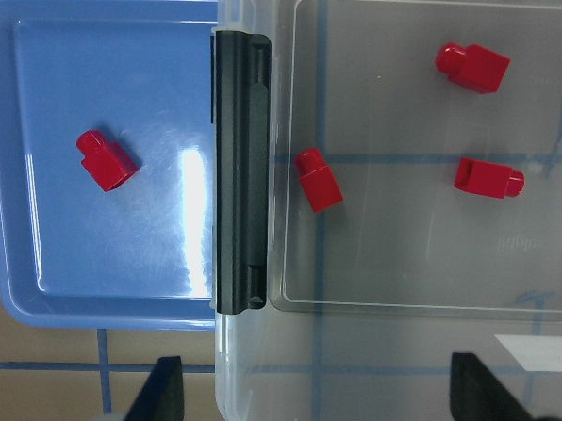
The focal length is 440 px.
> The spot at 146,405 is less than 0.22 meters from camera, true? (Y/N)
Y
> I want to know how far the spot at 371,44 is from the spot at 341,89.
roughly 0.049 meters
> Can you measure the spot at 287,124 to the spot at 336,12?
roughly 0.114 meters
> At what distance from the camera does the spot at 492,15 appear?
roughly 0.411 meters
> How far does the spot at 287,124 lie from the point of view of this shot?
roughly 0.434 meters
> How far is the spot at 492,15 away from the spot at 288,62?
roughly 0.197 meters
> So how far away from us is the spot at 288,62 in this picture?
roughly 0.422 meters
